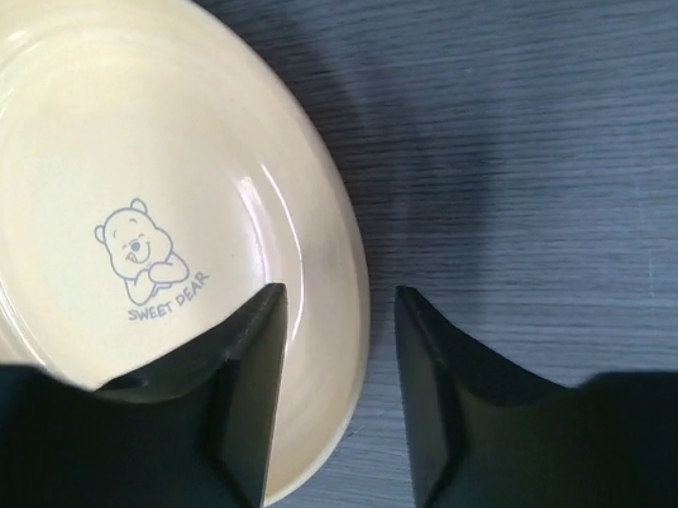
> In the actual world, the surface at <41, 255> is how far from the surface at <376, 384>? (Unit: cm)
Roughly 13.9 centimetres in a straight line.
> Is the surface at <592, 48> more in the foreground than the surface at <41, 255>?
yes
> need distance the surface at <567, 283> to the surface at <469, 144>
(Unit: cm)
My estimate is 5.1 centimetres.
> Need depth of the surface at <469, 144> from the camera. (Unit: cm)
Approximately 14.2 centimetres.
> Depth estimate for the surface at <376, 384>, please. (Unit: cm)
Roughly 18.0 centimetres.
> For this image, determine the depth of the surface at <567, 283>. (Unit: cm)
Looks like 14.6 centimetres.
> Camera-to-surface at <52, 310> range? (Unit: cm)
Roughly 20.3 centimetres.
